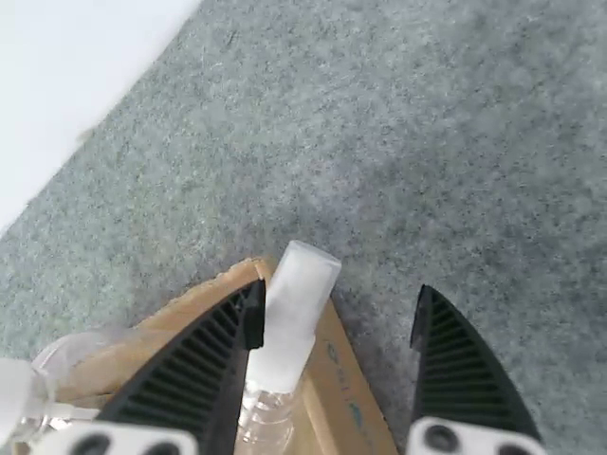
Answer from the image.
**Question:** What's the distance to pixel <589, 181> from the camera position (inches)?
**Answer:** approx. 6.3 inches

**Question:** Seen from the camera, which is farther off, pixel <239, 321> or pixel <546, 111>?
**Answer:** pixel <546, 111>

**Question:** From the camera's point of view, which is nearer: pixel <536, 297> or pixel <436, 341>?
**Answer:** pixel <436, 341>

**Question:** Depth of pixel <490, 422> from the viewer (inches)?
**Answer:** approx. 3.0 inches

